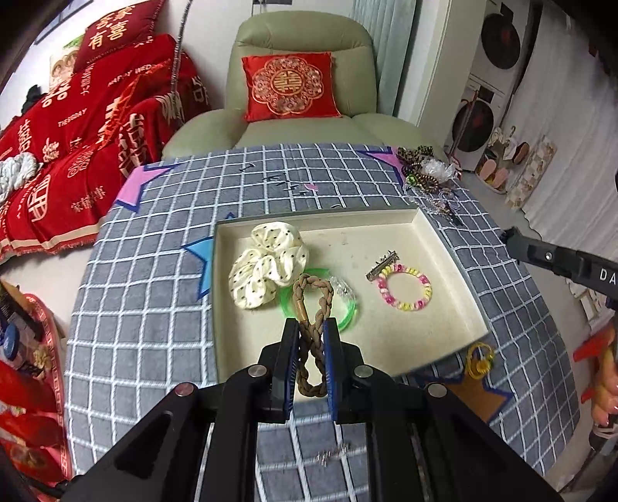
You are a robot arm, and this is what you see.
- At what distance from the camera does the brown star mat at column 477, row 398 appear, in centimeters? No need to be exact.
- 19cm
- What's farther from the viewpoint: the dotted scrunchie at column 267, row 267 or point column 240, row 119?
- Point column 240, row 119
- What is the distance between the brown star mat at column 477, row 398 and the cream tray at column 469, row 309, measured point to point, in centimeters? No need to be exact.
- 11cm
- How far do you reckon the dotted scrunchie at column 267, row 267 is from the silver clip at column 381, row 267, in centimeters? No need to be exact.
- 14cm
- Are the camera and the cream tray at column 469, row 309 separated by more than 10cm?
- Yes
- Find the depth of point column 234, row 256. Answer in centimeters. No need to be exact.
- 28cm
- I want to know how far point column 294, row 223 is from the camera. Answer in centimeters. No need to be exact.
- 30cm
